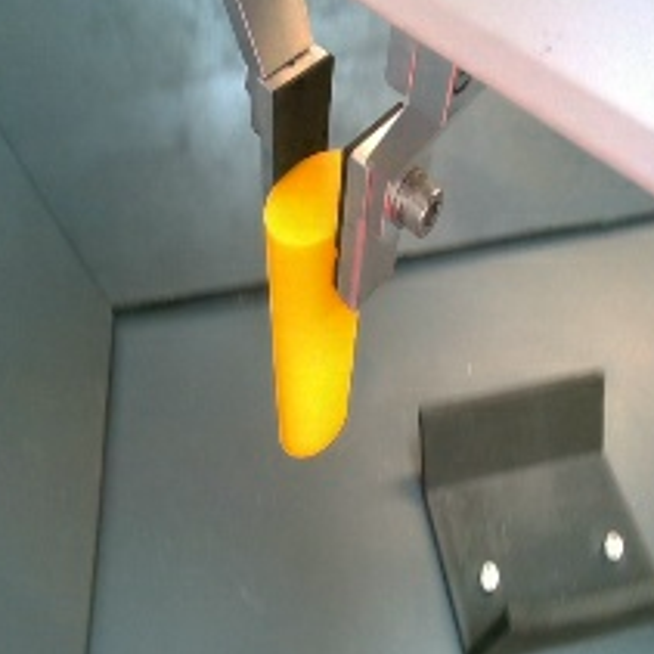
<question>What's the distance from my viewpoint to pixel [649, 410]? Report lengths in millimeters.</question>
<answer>345 mm</answer>
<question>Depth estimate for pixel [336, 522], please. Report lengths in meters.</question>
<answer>0.302 m</answer>
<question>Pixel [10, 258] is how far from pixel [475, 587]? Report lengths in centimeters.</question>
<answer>33.1 cm</answer>
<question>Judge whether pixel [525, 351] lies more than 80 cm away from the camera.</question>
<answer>Nope</answer>
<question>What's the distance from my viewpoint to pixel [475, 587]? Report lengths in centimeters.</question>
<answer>28.0 cm</answer>
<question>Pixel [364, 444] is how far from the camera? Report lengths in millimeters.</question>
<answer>328 mm</answer>
